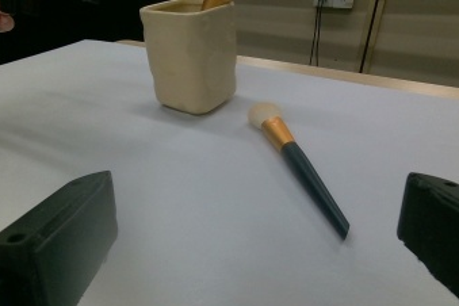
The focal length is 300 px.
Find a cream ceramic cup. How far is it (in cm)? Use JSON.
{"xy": [188, 34], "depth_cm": 27.8}
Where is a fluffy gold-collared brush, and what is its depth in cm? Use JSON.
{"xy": [264, 114], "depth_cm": 29.9}
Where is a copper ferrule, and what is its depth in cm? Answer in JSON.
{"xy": [275, 129], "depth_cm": 27.9}
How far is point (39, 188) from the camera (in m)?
0.25
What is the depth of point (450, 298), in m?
0.16
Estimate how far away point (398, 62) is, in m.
1.33
